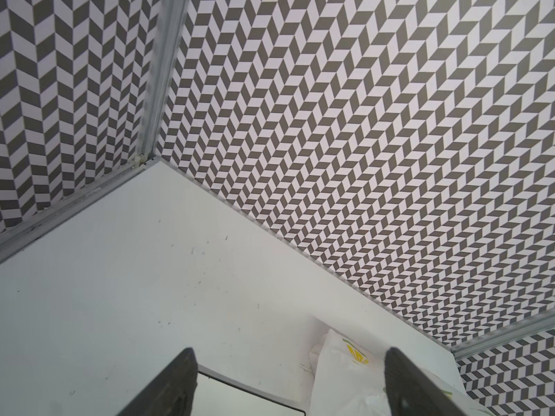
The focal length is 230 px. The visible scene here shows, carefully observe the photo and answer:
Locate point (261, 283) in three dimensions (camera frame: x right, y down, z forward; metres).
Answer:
(-0.036, 0.170, 0.537)

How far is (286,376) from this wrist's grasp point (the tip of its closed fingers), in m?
0.414

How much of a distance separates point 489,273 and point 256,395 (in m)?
0.677

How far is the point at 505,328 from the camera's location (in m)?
0.688

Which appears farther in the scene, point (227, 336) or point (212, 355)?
point (227, 336)

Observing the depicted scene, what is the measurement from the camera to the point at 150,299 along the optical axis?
0.393 m

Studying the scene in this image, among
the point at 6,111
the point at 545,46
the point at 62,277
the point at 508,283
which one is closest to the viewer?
the point at 6,111

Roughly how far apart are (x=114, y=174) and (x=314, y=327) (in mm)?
582

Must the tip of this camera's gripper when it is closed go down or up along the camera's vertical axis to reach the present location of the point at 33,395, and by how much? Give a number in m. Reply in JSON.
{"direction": "down", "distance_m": 0.145}

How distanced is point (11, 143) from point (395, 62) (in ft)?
2.001

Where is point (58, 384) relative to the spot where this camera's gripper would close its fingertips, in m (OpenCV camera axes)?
(-0.271, 0.145, 0.190)

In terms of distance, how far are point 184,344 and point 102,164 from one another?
0.403 metres

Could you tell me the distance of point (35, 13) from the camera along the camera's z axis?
294 millimetres

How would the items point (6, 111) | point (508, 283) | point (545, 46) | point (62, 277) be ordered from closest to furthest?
point (6, 111)
point (62, 277)
point (545, 46)
point (508, 283)

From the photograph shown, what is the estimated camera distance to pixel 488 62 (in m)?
0.415

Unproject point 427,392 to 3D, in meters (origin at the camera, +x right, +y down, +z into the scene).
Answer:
(0.044, 0.051, 0.063)

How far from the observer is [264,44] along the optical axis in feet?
1.549

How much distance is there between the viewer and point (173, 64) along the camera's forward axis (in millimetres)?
522

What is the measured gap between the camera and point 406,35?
42.2 centimetres

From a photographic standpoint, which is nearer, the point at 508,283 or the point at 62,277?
the point at 62,277

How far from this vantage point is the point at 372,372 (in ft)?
1.414

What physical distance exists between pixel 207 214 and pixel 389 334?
0.590 metres

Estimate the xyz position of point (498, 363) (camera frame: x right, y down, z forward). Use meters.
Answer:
(0.705, 0.464, 0.680)

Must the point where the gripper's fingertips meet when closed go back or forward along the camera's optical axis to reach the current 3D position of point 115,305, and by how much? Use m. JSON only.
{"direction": "forward", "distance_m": 0.271}

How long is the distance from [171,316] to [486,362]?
0.974 m

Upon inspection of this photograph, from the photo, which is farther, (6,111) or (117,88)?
(117,88)

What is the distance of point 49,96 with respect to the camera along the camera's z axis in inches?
13.90
